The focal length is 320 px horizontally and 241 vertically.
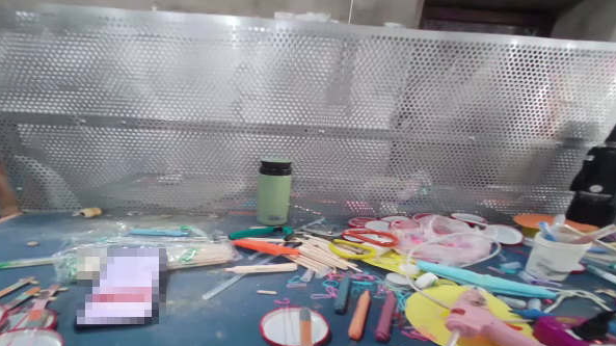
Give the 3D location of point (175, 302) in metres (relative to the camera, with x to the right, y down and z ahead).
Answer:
(-0.161, 0.207, 0.353)

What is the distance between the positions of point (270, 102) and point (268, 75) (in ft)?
0.22

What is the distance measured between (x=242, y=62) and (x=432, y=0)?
2.18 m

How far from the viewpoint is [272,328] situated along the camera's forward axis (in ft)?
1.00

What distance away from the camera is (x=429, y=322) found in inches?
13.41

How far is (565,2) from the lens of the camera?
228.9cm

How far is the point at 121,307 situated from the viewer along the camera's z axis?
1.045 feet

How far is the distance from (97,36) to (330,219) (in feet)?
2.10

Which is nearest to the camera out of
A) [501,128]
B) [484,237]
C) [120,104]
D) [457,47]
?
[484,237]

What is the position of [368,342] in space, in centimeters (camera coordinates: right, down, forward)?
(6.3, 23.2, 30.2)

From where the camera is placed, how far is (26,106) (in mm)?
627

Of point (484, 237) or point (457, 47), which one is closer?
point (484, 237)

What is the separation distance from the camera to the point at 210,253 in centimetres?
47.2

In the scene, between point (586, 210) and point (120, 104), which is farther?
point (586, 210)

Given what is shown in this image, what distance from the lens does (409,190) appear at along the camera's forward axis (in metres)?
0.95

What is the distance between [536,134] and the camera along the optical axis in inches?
32.79

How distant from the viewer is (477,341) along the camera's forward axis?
0.30m

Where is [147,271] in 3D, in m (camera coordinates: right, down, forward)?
(-0.208, 0.169, 0.384)

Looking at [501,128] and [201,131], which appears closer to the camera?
[201,131]

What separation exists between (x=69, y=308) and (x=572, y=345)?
0.53 metres

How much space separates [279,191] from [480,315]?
45.5 centimetres

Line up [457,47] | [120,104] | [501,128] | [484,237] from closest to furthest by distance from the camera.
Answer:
1. [484,237]
2. [120,104]
3. [457,47]
4. [501,128]

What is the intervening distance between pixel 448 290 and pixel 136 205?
0.73 m
